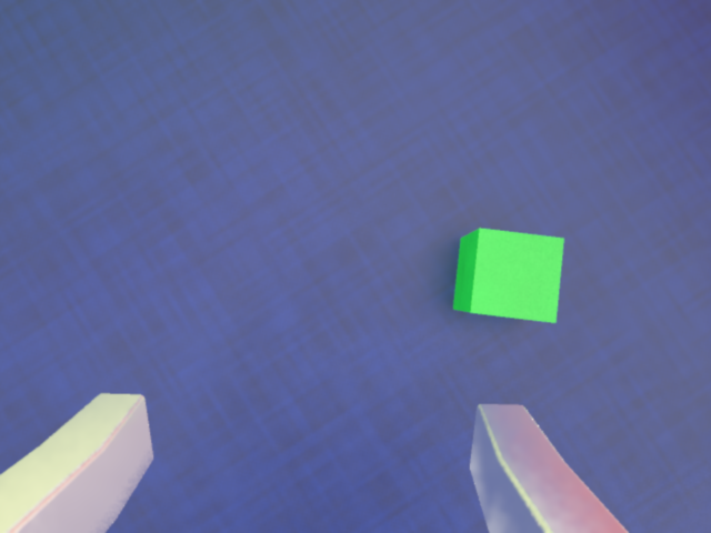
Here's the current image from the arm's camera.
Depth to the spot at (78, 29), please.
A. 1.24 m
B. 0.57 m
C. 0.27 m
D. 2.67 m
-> C
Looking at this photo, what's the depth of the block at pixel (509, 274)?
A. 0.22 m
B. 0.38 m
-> A
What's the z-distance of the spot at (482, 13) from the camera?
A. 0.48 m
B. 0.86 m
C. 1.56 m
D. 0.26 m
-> D
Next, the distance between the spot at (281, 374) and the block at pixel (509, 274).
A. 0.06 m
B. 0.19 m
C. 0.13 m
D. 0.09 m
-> C
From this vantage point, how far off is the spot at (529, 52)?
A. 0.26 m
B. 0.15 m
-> A
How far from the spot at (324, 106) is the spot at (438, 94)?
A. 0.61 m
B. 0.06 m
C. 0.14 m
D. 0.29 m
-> B
